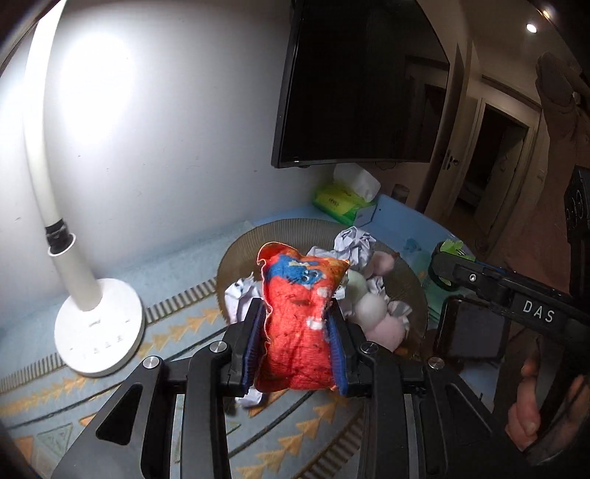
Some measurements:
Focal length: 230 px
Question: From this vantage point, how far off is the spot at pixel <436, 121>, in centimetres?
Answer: 69.8 cm

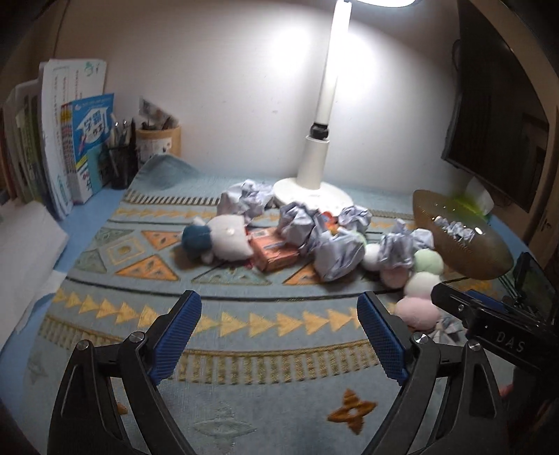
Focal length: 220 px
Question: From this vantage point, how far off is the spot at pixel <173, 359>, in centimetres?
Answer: 7.3 cm

